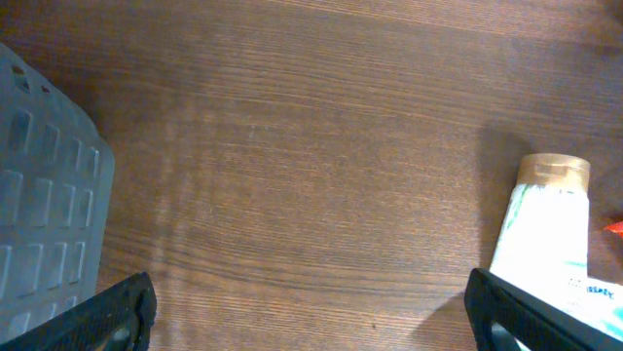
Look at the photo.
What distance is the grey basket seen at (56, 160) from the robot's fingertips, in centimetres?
about 19.8 cm
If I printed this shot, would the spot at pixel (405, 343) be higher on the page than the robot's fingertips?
no
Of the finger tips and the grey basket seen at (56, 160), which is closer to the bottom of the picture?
the finger tips
